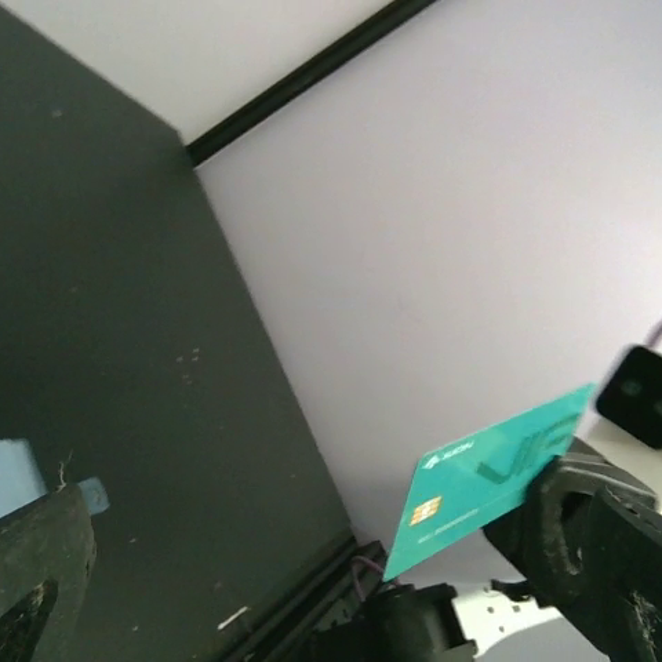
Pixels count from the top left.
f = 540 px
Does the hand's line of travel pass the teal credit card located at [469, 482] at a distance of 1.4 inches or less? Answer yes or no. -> No
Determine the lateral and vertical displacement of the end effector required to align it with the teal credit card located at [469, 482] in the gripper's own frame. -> Move 4.1 centimetres to the right and 4.4 centimetres down.
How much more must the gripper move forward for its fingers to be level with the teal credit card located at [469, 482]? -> 6.3 centimetres more.
